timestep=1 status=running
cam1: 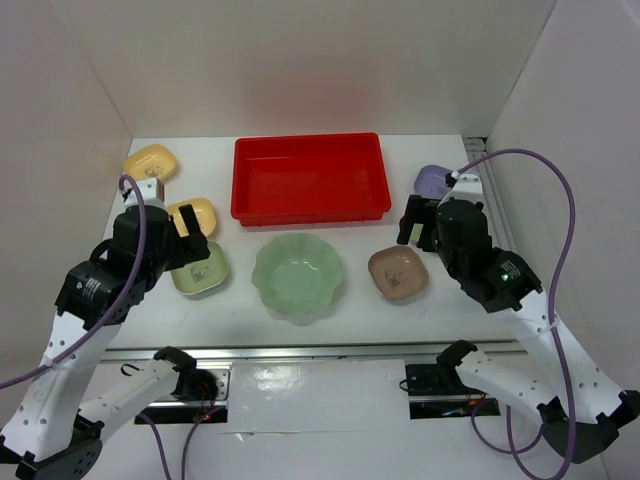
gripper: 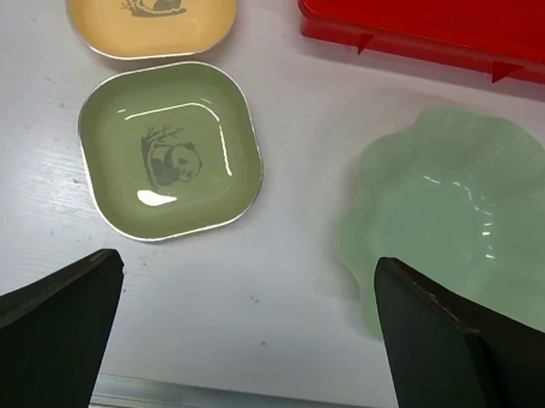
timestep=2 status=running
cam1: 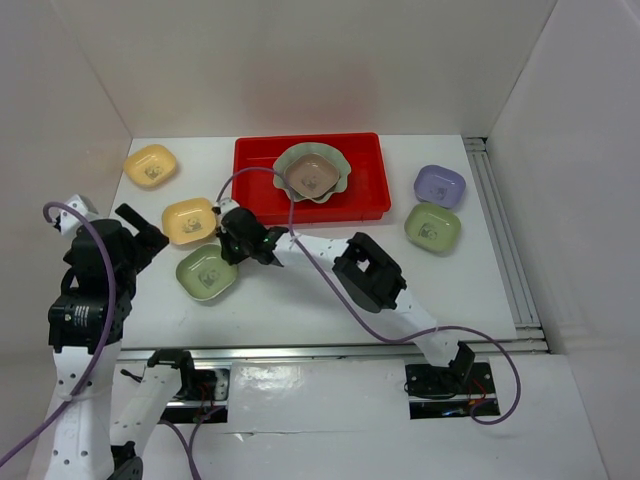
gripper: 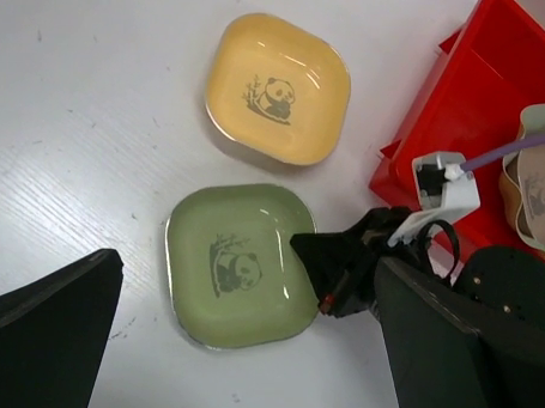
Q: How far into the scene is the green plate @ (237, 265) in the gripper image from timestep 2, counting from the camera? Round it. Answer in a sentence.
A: The green plate @ (237, 265) in the gripper image from timestep 2 has a depth from the camera of 45 cm.
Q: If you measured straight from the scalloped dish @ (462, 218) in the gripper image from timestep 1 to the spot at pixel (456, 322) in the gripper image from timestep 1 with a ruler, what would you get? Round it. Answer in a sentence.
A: A straight line from the scalloped dish @ (462, 218) in the gripper image from timestep 1 to the spot at pixel (456, 322) in the gripper image from timestep 1 would be 41 cm long.
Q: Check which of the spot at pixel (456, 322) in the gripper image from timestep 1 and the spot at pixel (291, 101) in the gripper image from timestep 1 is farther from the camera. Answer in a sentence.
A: Of the spot at pixel (456, 322) in the gripper image from timestep 1 and the spot at pixel (291, 101) in the gripper image from timestep 1, the one sitting further away is the spot at pixel (291, 101) in the gripper image from timestep 1.
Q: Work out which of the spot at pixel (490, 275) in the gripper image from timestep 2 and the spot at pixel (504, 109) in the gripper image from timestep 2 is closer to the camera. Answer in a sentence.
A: Of the spot at pixel (490, 275) in the gripper image from timestep 2 and the spot at pixel (504, 109) in the gripper image from timestep 2, the one in front from the camera's view is the spot at pixel (490, 275) in the gripper image from timestep 2.
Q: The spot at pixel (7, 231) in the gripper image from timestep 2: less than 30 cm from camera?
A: no
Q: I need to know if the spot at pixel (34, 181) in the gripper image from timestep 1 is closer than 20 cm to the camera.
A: no
